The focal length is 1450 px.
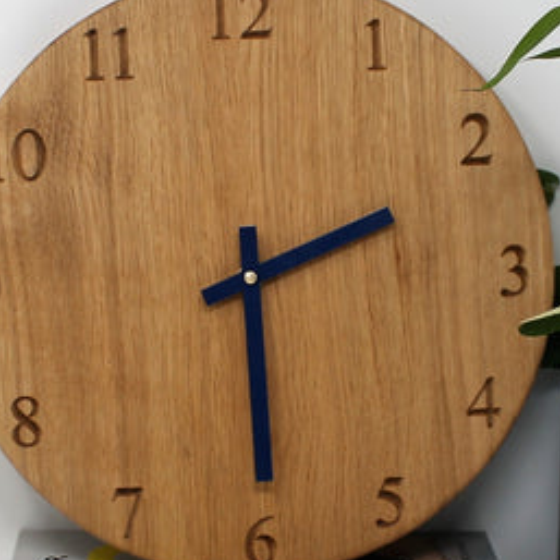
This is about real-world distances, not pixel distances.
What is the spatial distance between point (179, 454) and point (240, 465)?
46 millimetres

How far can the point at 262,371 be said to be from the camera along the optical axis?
1052 mm

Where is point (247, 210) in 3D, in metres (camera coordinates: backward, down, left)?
(-1.06, -0.05, 0.02)

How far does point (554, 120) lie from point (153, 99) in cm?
32

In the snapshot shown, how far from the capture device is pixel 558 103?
1143 millimetres

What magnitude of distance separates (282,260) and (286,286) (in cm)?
2

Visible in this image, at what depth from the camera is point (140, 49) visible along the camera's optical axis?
1053mm

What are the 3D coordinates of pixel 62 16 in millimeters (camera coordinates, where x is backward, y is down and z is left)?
(-1132, -204, 168)

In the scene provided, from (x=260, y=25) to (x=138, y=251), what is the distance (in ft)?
0.61

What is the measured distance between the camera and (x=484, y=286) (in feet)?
3.51

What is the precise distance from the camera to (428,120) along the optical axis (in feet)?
3.48

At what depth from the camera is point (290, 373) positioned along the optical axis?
3.51 ft

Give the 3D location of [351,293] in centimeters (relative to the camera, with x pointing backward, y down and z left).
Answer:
(-107, 1, -5)

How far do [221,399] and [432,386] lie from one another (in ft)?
0.52

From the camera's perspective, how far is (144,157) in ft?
3.46

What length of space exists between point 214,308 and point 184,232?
6cm

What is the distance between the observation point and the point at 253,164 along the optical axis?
1055 mm

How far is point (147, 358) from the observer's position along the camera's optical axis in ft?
3.49
